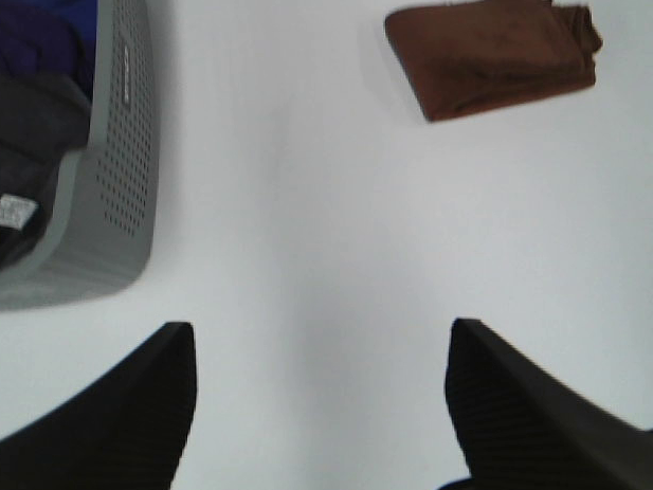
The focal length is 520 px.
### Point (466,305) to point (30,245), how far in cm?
Roughly 37 centimeters.

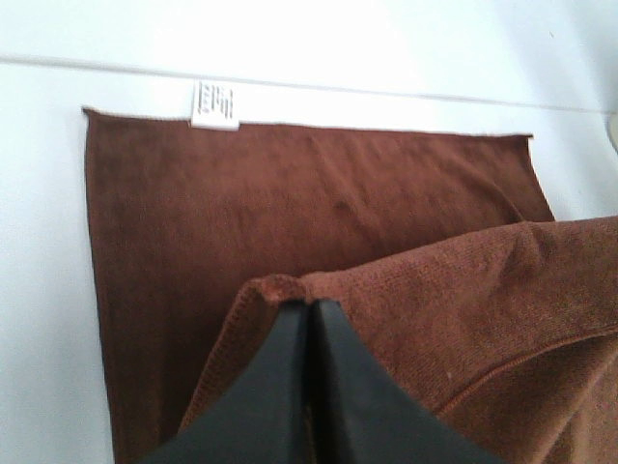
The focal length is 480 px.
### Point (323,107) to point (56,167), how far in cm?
Roughly 17 centimeters.

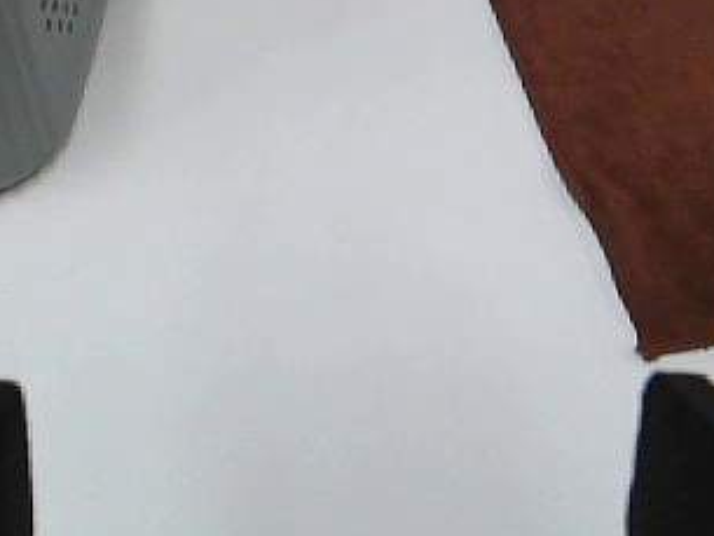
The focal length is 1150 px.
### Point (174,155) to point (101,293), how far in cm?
Roughly 7 centimeters.

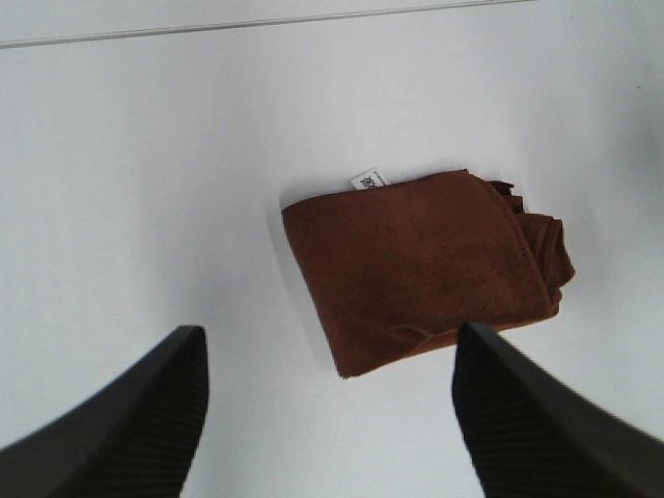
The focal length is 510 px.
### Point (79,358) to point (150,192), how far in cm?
Roughly 11 centimeters.

